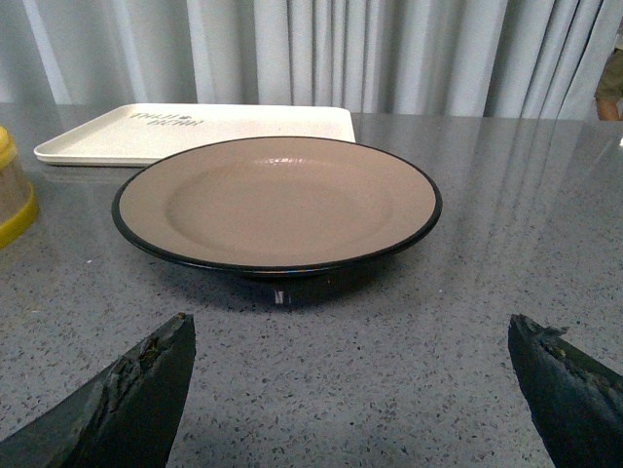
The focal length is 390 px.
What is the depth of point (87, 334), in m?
0.217
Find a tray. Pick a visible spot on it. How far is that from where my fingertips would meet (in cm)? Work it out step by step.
Where the fingertips would meet: pixel (342, 326), depth ≈ 10.0 cm
Tray: pixel (137, 134), depth ≈ 54.9 cm
Forward = object depth - fingertip depth = 54.9 - 10.0 = 44.9 cm
Right of the fingertips ≈ -25.6 cm
Down from the fingertips ≈ -17.2 cm
Straight-line distance = √(forward² + right² + down²) = √(44.9² + (-25.6)² + (-17.2)²) = 54.5 cm
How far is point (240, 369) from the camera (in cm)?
19.6
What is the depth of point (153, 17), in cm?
63.7
